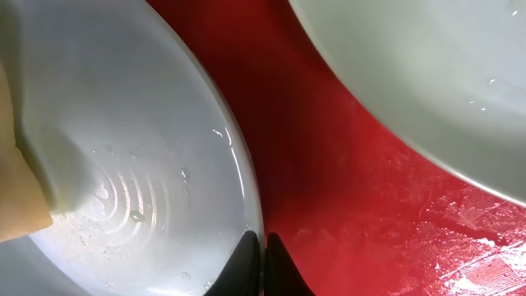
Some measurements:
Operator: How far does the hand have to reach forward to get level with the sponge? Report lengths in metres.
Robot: 0.036
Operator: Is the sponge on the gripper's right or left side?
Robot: left
